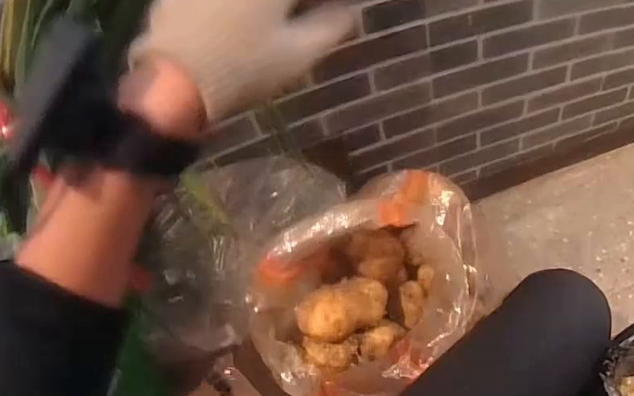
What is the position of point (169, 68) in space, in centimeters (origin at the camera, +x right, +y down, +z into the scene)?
(-7.3, -6.2, 22.4)

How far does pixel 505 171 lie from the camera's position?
1045 mm

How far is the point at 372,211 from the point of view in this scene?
0.584m

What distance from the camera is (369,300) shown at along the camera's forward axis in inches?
25.24

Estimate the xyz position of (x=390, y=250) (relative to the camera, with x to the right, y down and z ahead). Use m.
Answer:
(0.104, 0.074, 0.692)

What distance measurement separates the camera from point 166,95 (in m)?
0.224

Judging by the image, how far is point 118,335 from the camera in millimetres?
279

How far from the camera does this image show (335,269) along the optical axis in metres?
0.702

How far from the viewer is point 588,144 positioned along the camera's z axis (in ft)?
3.437

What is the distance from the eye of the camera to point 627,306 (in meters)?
0.876

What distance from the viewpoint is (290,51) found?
242 mm

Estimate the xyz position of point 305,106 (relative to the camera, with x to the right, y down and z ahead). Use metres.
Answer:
(-0.022, -0.151, 0.807)
